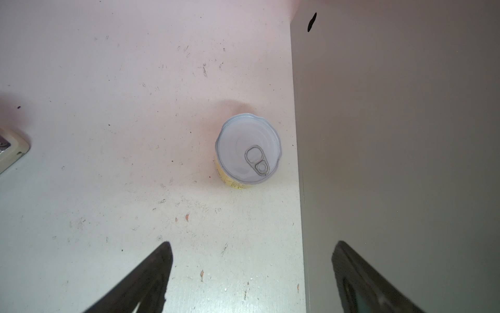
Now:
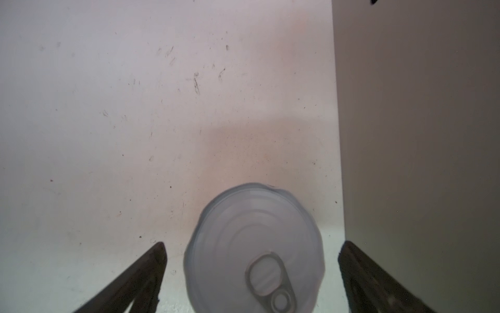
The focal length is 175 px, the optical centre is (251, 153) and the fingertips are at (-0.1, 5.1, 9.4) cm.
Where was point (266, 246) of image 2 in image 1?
[254, 143]
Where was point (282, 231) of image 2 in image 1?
[262, 137]
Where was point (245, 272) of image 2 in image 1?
[244, 153]
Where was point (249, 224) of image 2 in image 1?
[246, 132]
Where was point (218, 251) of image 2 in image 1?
[231, 142]
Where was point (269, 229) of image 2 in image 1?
[256, 135]
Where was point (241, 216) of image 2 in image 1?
[241, 128]
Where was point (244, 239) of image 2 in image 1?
[244, 139]
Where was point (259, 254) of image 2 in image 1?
[251, 146]
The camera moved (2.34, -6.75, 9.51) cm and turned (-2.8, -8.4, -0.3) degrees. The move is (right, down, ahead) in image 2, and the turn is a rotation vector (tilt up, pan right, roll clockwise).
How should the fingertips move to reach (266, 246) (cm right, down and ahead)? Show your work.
Same point in image 1: (254, 143)
Lens distortion: small
Without the rotation = (254, 143) rotated by (2.8, 8.4, 0.3) degrees = (280, 134)
Shift in y = 134 - 246 = -112 px
Pixels from centre = 134 - 153 = -19 px
Depth = (focal length · move down - pixels from centre · move ahead) / shift = (175 · (-6.75) - (-19) · 9.51) / (-112) = (-1181.25 - (-180.69)) / (-112) = -1000.56 / (-112) = 8.9 cm
Right of the camera ≈ 0.7 cm
Down from the camera ≈ 4.4 cm
From the fingertips = (right, down, depth) - fingertips = (0.7, 4.4, 8.9) - (-0.1, 5.1, 9.4) = (0.8, -0.7, -0.5) cm
Between the fingers? yes
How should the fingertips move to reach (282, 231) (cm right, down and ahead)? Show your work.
Same point in image 1: (262, 137)
Lens distortion: small
Without the rotation = (262, 137) rotated by (2.8, 8.4, 0.3) degrees = (288, 128)
Shift in y = 128 - 231 = -103 px
Pixels from centre = 128 - 153 = -25 px
Depth = (focal length · move down - pixels from centre · move ahead) / shift = (175 · (-6.75) - (-25) · 9.51) / (-103) = (-1181.25 - (-237.75)) / (-103) = -943.5 / (-103) = 9.2 cm
Right of the camera ≈ 1.6 cm
Down from the camera ≈ 3.8 cm
From the fingertips = (right, down, depth) - fingertips = (1.6, 3.8, 9.2) - (-0.1, 5.1, 9.4) = (1.7, -1.3, -0.2) cm
Between the fingers? maybe
